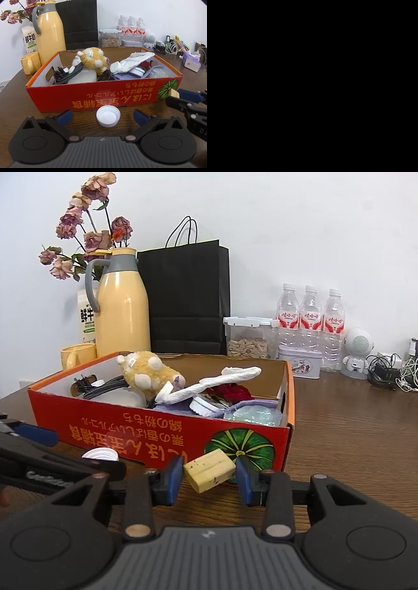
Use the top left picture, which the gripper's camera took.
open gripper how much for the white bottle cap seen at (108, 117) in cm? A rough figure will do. 4
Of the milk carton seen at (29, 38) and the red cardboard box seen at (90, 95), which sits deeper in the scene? milk carton
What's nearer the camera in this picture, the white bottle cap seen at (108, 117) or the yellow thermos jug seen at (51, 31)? white bottle cap
